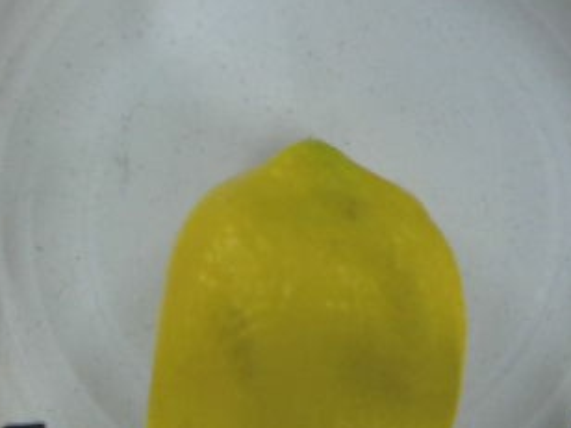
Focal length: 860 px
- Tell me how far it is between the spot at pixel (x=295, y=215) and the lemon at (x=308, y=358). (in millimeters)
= 25
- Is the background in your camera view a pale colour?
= Yes, the background is a pale whitish grey.
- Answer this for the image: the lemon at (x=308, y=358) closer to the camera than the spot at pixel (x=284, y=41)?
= Yes.
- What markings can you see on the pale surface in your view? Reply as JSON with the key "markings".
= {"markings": "small dark specks"}
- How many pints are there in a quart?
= Two pints
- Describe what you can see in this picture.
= A yellow, lemon-like object with a pointed, slightly green tip is seen close up against a pale, speckled surface with faint curved rings.
